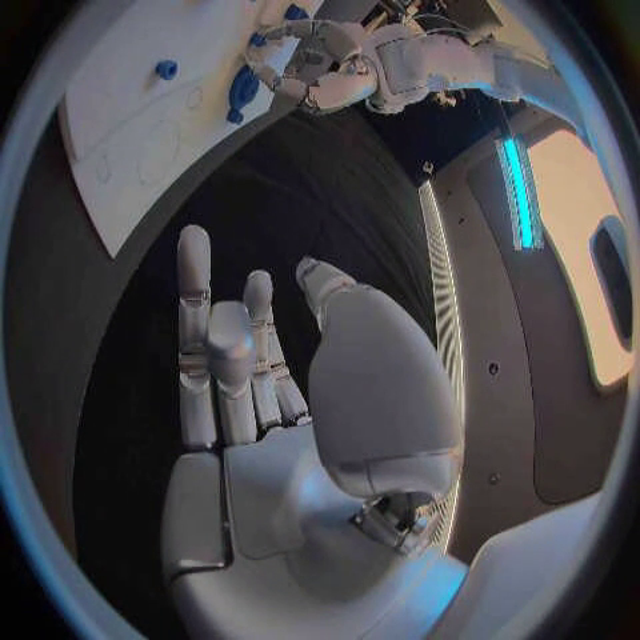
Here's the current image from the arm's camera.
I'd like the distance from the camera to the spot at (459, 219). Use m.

1.80

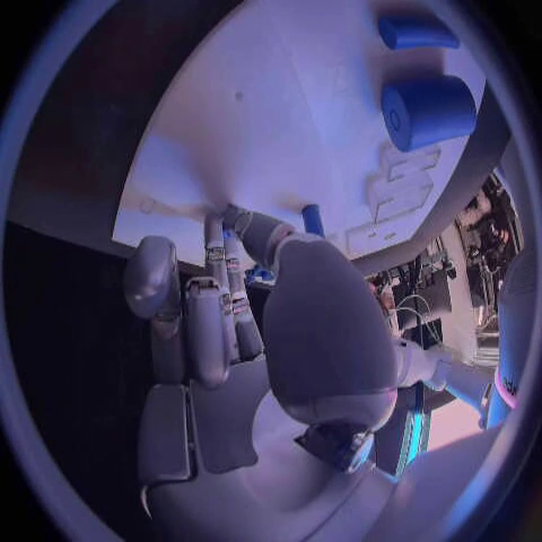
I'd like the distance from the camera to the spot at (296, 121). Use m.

0.07

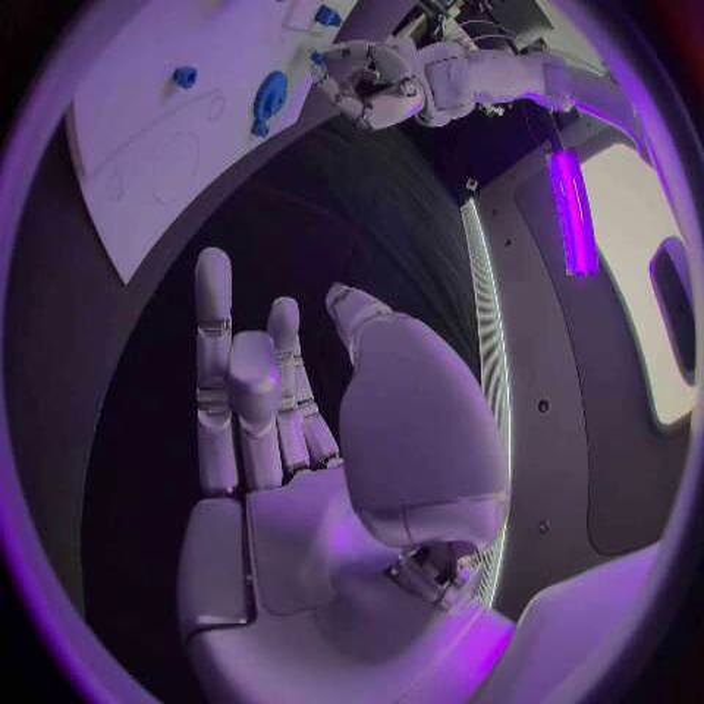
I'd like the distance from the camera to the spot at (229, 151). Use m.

0.18

